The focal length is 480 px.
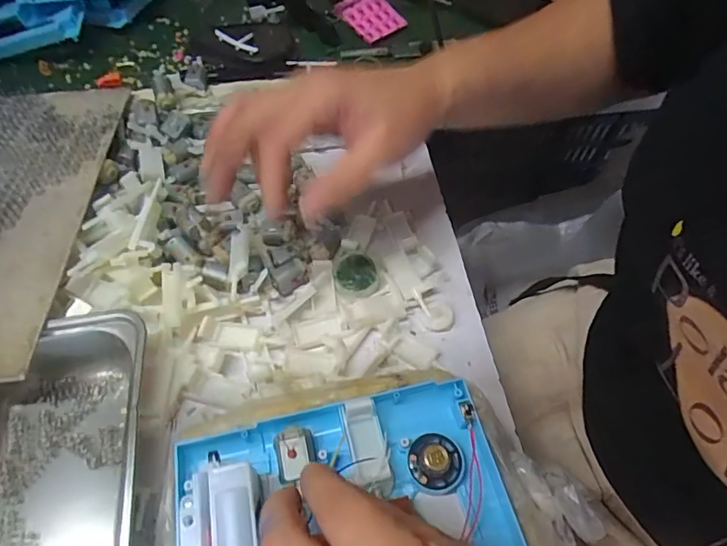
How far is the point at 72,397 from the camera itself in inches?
11.82

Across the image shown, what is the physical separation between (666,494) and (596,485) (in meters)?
0.07

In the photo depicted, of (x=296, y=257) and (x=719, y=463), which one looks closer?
(x=719, y=463)

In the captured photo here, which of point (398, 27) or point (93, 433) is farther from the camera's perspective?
point (398, 27)

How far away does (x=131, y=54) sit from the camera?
520 mm

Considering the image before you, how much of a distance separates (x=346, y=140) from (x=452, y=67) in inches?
3.74

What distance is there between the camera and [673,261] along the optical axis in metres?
0.20

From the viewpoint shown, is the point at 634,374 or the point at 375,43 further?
the point at 375,43

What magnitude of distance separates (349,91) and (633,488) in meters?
0.36

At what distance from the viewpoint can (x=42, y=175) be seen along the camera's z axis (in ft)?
1.20

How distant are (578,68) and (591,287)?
0.17 meters

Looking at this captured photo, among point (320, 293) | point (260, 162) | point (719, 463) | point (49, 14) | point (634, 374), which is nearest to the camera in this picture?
point (719, 463)

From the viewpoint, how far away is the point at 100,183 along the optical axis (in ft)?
1.28

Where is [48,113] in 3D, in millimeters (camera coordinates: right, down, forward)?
(-279, -141, 417)

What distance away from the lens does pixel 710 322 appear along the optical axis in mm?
192

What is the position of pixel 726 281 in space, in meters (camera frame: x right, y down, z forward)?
(0.139, 0.003, 0.185)

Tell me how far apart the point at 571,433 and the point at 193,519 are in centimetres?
27.4

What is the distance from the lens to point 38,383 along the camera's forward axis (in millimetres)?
304

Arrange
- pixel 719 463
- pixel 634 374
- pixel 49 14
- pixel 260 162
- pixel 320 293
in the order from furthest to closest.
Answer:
pixel 49 14 → pixel 634 374 → pixel 320 293 → pixel 260 162 → pixel 719 463

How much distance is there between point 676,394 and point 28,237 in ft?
1.35

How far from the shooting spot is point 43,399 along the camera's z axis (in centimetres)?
29.9

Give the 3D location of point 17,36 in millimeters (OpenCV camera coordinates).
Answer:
(-355, -242, 482)

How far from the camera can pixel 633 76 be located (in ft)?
1.20
